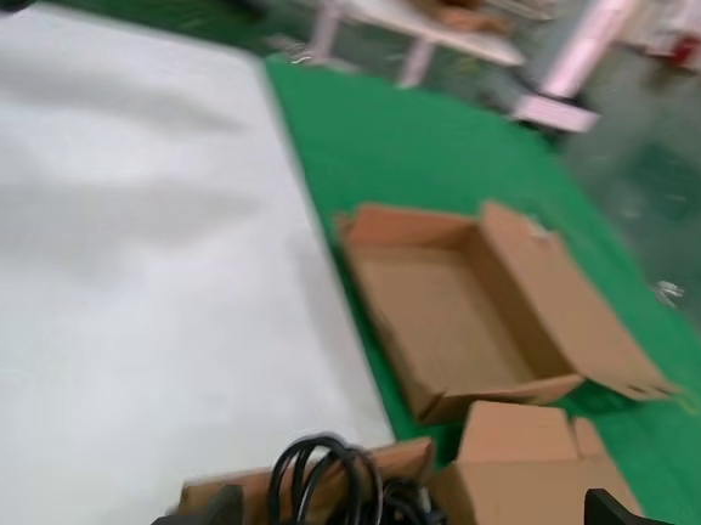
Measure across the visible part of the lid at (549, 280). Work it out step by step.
Actual size ≈ 30.7 cm
Edge pixels: (490, 203), (641, 398)
Size in the image = √((641 − 490)² + (398 − 203)²) = 247 px
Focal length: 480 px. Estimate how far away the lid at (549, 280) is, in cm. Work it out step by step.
Distance from the camera = focal length × actual size ÷ size in the image = 480 × 30.7 ÷ 247 = 59.7 cm
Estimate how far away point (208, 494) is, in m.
0.274
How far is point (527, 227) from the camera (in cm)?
71.3
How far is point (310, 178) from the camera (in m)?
0.629
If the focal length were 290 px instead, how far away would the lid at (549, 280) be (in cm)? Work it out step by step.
Distance from the camera = focal length × actual size ÷ size in the image = 290 × 30.7 ÷ 247 = 36.0 cm
